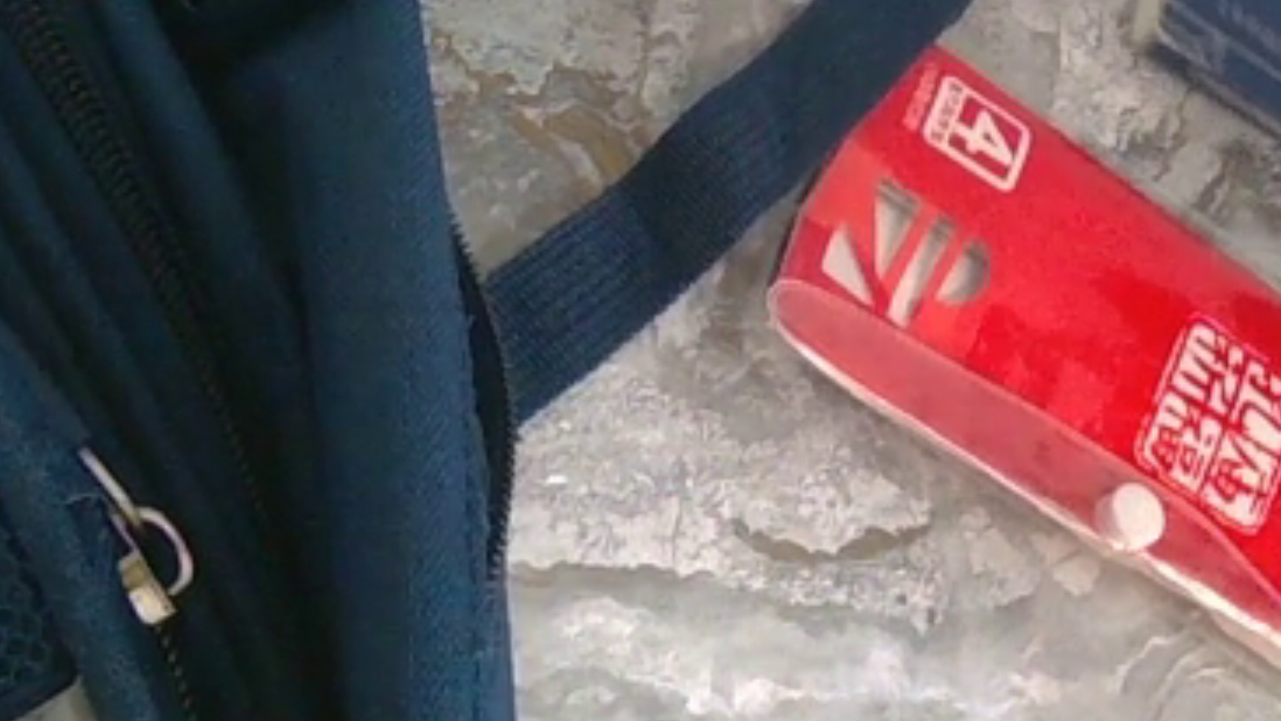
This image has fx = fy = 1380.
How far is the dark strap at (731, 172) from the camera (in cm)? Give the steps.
True span ≈ 2.3 cm
Edges: (681, 116), (765, 210)
Span in the image = √((765 - 681)² + (210 - 116)²) = 126 px
Distance from the camera = focal length · true span / span in the image = 1380 · 2.3 / 126 = 25.2 cm
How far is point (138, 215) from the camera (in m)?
0.155
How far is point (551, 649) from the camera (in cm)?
22.2
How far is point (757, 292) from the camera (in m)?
0.254
